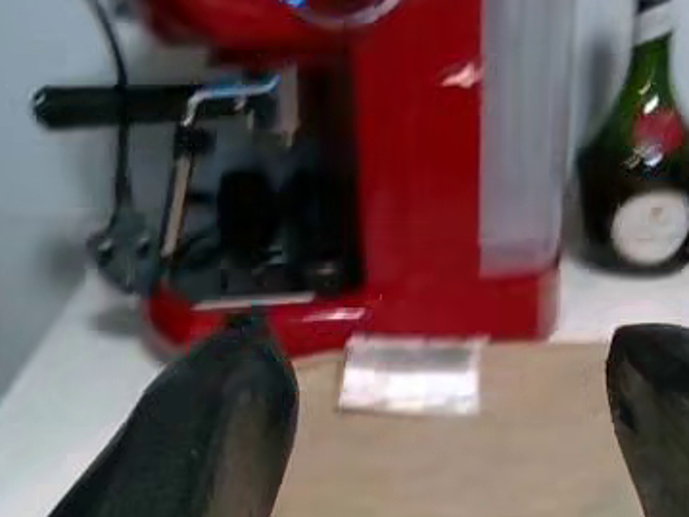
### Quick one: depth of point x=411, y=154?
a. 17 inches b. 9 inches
a

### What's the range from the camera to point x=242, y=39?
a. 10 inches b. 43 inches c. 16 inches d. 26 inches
c

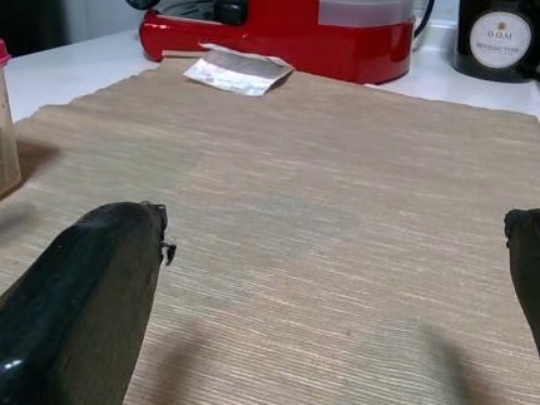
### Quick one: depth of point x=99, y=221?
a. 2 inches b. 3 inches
b

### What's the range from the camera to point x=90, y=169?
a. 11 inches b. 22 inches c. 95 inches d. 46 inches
a

